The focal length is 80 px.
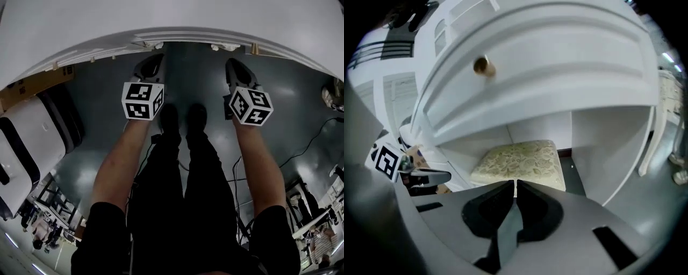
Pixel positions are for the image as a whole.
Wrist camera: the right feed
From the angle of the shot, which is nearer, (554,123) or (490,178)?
(490,178)

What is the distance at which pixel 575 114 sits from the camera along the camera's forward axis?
49.6cm

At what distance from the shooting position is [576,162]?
0.593 meters

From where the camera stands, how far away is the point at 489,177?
26.3cm

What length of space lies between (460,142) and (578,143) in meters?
0.752

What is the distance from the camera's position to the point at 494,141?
1.884 ft

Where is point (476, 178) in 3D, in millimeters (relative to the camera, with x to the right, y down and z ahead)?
(-155, 154, 280)

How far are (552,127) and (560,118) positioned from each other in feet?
0.334

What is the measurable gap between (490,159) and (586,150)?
0.546 m

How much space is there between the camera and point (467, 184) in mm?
324

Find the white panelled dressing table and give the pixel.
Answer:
(559, 65)

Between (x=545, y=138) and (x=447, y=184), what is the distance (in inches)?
33.24

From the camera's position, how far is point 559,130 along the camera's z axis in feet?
2.195

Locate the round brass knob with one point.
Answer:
(482, 66)

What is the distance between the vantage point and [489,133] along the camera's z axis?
533 millimetres

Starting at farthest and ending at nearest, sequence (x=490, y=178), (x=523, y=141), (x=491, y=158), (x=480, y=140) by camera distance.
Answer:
1. (x=523, y=141)
2. (x=480, y=140)
3. (x=491, y=158)
4. (x=490, y=178)

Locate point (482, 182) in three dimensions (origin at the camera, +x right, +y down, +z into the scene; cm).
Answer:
(-12.0, 15.8, 26.1)

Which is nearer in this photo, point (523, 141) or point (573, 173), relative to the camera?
point (573, 173)

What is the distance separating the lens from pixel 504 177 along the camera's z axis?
0.246 metres
